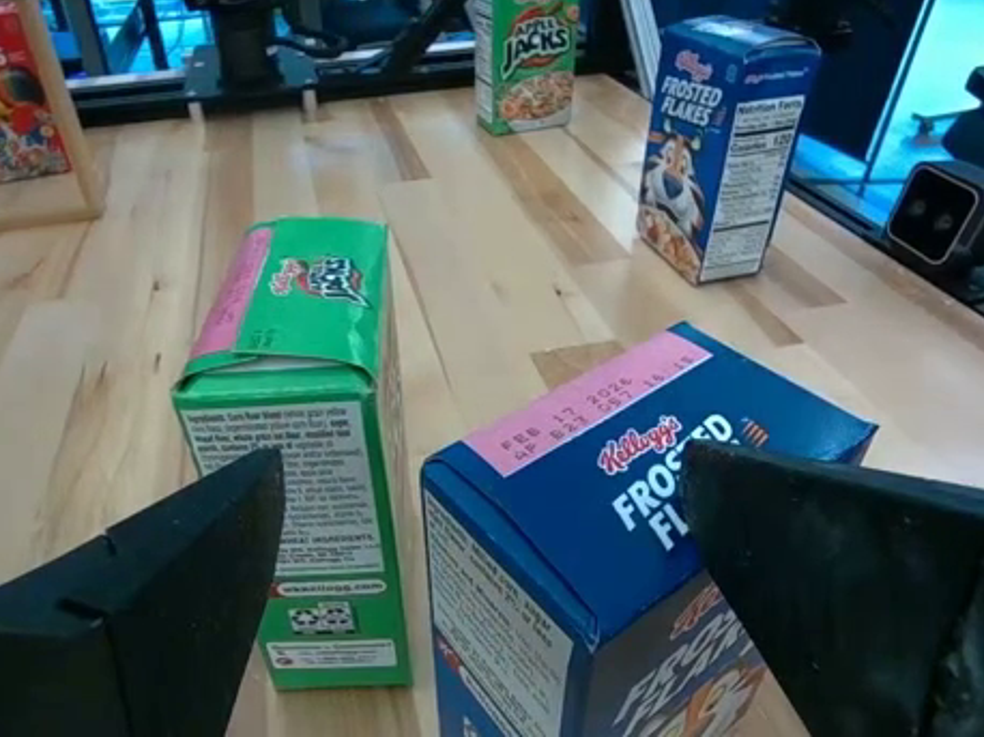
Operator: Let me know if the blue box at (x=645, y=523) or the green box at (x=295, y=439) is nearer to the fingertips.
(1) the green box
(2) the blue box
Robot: (2)
